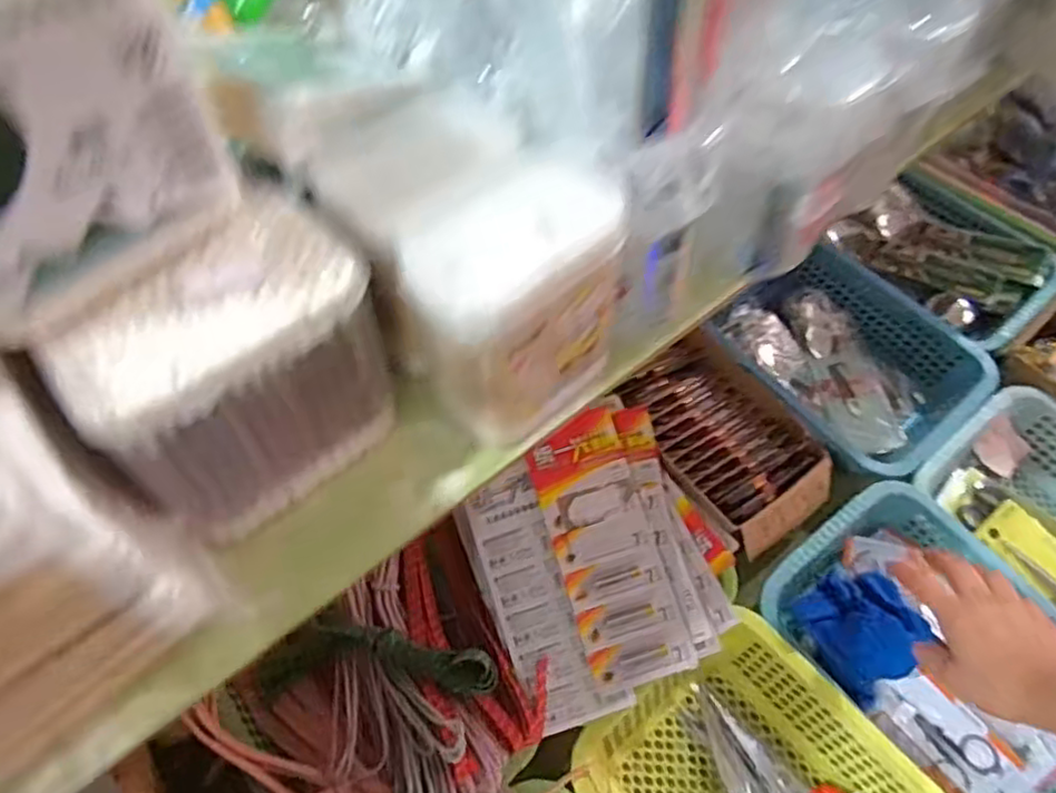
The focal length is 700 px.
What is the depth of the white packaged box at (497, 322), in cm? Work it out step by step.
Endpoints: (521, 164), (521, 439)
Physical span ≈ 8.8 cm
Apparent span = 439 − 164 = 275 px
Distance from the camera = focal length × physical span ÷ apparent span = 700 × 8.8 ÷ 275 = 22.4 cm
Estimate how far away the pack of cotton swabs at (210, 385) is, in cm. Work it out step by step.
Endpoints: (105, 457), (366, 266)
Physical span ≈ 9.6 cm
Apparent span = √((366 − 105)² + (457 − 266)²) = 323 px
Distance from the camera = focal length × physical span ÷ apparent span = 700 × 9.6 ÷ 323 = 20.8 cm
